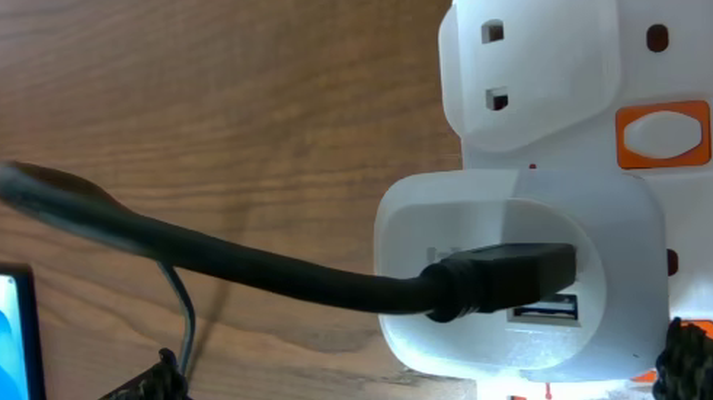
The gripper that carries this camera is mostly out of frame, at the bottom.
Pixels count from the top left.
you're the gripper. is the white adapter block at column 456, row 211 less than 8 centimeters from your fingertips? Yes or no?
Yes
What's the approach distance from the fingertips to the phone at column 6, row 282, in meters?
0.207 meters
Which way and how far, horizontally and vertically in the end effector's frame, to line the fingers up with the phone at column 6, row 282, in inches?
Left: 11.2 inches / down: 4.2 inches
